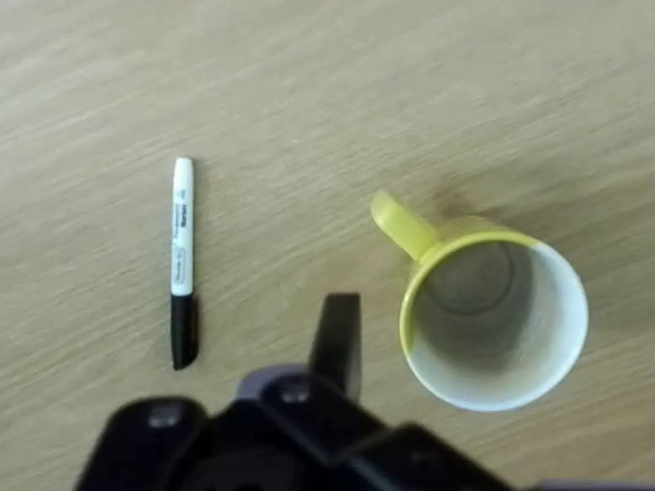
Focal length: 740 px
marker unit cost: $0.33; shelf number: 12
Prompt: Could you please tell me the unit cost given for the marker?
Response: The marker's unit cost is given as $0.33.

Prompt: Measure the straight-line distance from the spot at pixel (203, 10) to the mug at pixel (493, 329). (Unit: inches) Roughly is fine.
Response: Roughly 10 in

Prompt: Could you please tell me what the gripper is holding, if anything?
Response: Nothing that can be seen.

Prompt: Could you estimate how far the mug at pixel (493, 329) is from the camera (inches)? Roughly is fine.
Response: Roughly 18 in

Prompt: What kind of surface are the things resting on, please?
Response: A light wood-grain surface.

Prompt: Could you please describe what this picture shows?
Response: A black-capped marker and a yellow and white mug sit on a wood-grain surface, with a dark gripper partly visible at the bottom.

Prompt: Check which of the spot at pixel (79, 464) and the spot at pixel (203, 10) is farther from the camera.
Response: The spot at pixel (79, 464)

